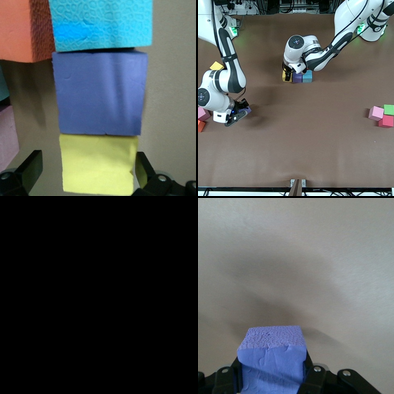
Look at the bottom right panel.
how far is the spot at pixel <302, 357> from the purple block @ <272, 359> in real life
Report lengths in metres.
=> ~0.024 metres
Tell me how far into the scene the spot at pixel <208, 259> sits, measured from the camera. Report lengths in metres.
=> 0.217 metres, roughly.
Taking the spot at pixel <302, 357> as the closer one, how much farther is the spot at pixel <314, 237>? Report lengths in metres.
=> About 0.073 metres.
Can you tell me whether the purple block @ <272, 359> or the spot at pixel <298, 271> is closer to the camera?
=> The purple block @ <272, 359>, it seems.
